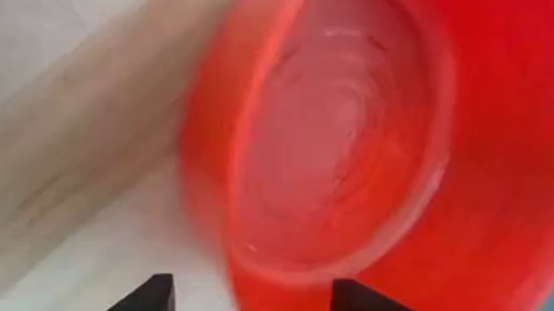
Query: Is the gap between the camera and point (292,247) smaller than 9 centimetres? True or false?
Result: False.
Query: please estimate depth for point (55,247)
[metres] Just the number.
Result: 0.116
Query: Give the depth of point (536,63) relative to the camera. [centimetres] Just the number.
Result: 15.2
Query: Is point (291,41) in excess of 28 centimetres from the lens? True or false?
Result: False.
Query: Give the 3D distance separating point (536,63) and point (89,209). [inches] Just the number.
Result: 4.8
